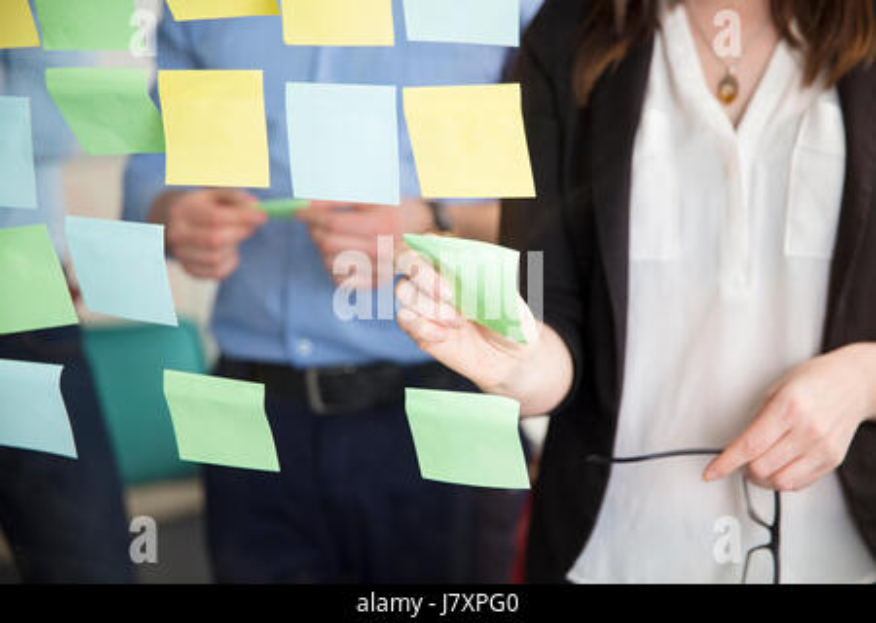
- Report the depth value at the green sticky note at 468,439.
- 89.5 centimeters
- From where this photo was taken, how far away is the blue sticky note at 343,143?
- 87.7 centimeters
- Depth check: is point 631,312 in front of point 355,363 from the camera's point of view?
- yes
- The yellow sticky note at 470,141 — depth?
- 85.8 centimeters
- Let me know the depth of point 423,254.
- 88.5 centimeters
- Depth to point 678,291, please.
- 96.4 centimeters
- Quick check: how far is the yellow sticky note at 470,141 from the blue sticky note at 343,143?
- 8.5 centimeters
